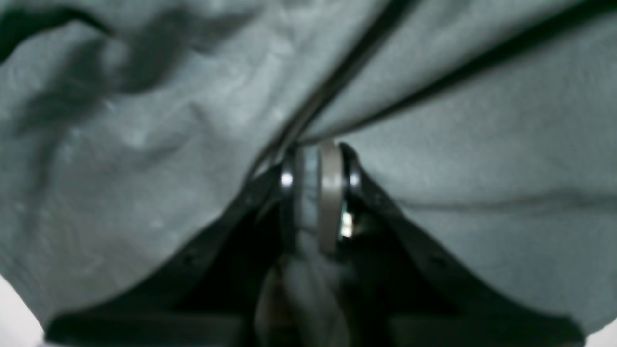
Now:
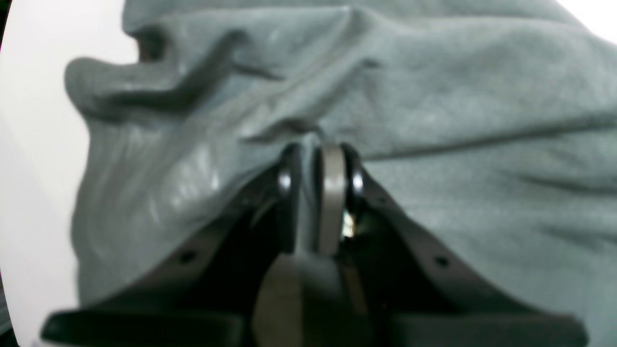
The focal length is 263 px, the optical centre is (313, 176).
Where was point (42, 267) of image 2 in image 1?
out of view
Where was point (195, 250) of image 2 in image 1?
on the gripper
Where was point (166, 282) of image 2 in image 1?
on the gripper
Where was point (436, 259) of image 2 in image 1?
on the gripper
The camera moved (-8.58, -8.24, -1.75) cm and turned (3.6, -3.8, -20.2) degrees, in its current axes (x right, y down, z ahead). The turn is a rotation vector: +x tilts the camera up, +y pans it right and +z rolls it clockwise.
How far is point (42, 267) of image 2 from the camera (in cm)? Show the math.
Same point in image 1: out of view, so can't triangulate
Estimated depth ≈ 16.6 cm
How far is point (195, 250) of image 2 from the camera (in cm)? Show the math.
Same point in image 1: it moves with the camera, so can't triangulate
Estimated depth ≈ 6.5 cm
